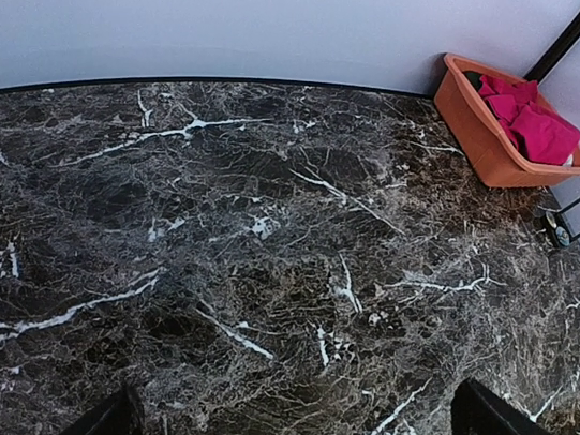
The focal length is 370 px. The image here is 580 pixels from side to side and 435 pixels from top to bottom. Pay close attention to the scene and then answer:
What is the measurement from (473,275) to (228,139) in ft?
1.246

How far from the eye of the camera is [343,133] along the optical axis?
53.0 centimetres

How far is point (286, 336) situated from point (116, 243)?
0.191 metres

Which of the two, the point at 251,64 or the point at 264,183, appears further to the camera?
the point at 251,64

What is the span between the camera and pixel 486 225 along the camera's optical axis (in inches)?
21.09

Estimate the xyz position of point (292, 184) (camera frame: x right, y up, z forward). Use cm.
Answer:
(0.3, 4.0, 44.5)

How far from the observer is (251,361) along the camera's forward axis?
32.0cm

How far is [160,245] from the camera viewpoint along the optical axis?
13.78 inches

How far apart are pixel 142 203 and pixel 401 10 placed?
1.588ft

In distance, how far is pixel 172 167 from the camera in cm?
40.2

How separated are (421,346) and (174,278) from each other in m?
0.280

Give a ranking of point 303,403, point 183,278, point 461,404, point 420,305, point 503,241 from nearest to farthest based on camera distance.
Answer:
point 461,404 → point 303,403 → point 183,278 → point 420,305 → point 503,241

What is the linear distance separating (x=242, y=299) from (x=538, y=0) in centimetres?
77.5

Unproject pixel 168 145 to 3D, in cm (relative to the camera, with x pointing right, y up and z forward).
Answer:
(-14.4, 8.6, 41.6)

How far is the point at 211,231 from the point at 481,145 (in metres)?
0.469

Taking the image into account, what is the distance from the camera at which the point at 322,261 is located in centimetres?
40.3

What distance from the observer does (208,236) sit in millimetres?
374

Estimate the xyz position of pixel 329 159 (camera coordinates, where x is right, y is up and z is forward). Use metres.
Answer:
(0.053, 0.079, 0.491)

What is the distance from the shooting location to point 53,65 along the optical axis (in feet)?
1.334

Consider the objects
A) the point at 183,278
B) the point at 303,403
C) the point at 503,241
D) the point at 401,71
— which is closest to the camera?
the point at 303,403

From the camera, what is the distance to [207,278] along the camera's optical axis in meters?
0.350

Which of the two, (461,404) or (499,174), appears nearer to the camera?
(461,404)

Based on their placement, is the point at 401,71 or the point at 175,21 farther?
the point at 401,71
